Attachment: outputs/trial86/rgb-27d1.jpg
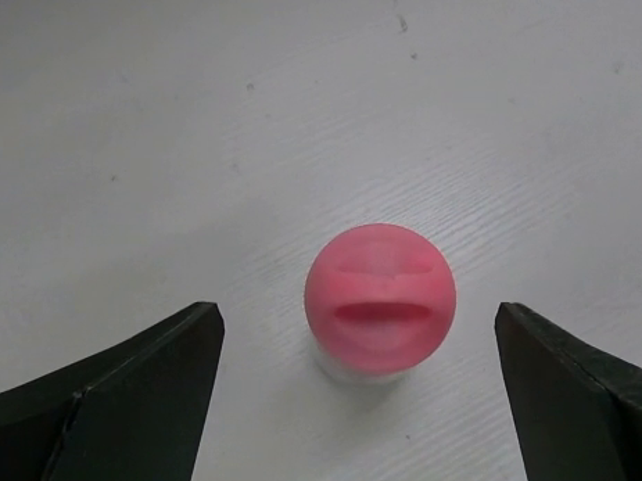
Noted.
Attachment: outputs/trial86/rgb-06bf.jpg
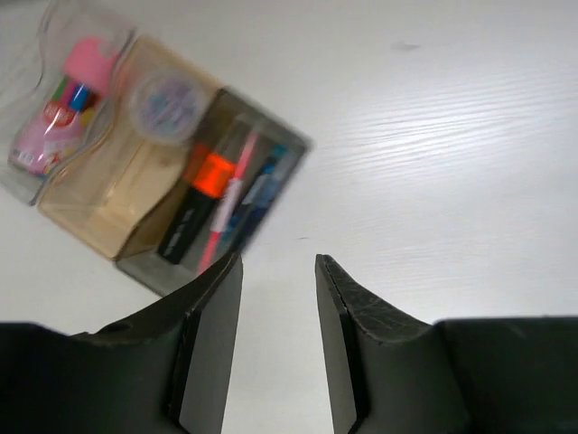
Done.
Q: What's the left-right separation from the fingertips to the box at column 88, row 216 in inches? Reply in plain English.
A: The TCP must translate sideways to align with the box at column 88, row 216, by 7 inches left.
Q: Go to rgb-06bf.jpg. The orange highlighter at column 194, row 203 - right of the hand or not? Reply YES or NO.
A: NO
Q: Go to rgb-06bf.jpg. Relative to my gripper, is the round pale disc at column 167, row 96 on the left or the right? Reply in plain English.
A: To bring the tool in line with the round pale disc at column 167, row 96, nudge it left.
